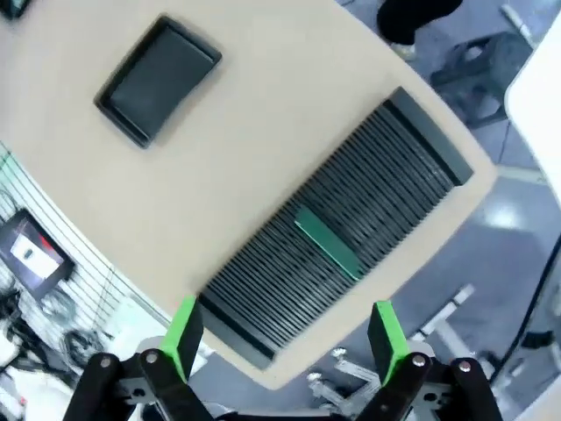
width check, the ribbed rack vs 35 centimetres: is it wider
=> no
